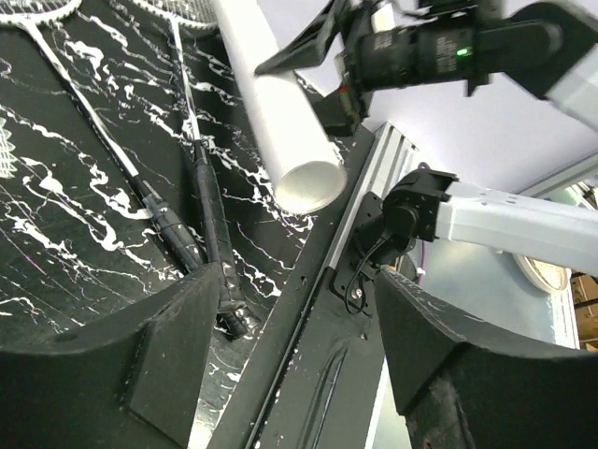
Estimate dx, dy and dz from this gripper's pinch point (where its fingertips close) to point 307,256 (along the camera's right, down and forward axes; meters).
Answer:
(0.012, 0.018, 0.327)

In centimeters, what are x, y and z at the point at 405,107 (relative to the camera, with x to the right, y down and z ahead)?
(20.1, -23.2, 69.8)

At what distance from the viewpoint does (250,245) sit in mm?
434

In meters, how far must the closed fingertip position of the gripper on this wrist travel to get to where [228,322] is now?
0.236

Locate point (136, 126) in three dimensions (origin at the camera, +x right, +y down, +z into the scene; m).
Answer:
(-0.190, -0.118, 0.421)

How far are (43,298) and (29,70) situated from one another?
250mm

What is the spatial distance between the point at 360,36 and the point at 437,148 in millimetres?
441

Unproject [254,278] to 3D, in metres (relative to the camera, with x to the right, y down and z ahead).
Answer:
(-0.052, 0.058, 0.418)

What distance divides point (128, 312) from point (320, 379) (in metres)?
0.349

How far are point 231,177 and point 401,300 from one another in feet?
1.246

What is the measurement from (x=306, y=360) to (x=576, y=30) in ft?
1.253

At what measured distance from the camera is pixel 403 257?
0.559m

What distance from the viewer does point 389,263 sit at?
1.693ft

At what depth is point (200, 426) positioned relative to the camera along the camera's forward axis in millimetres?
325

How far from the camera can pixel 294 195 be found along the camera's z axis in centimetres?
33.1

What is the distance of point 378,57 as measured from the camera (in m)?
0.345

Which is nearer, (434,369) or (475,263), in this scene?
(434,369)

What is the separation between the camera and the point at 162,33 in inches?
19.98

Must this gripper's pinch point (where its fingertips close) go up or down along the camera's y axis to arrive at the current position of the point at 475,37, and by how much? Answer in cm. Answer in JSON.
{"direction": "up", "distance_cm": 17.8}

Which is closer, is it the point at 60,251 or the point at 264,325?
the point at 60,251

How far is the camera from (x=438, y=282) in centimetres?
59.0

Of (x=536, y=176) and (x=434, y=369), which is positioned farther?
(x=536, y=176)

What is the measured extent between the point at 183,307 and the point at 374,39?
0.334 metres

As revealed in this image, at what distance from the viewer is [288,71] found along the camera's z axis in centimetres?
37.8

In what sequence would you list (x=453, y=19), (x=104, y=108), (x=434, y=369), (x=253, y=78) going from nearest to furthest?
(x=434, y=369) → (x=453, y=19) → (x=253, y=78) → (x=104, y=108)

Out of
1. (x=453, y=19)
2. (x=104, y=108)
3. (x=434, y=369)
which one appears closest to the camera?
(x=434, y=369)

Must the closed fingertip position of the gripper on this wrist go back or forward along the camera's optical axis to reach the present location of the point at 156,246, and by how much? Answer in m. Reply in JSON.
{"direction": "forward", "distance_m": 0.224}
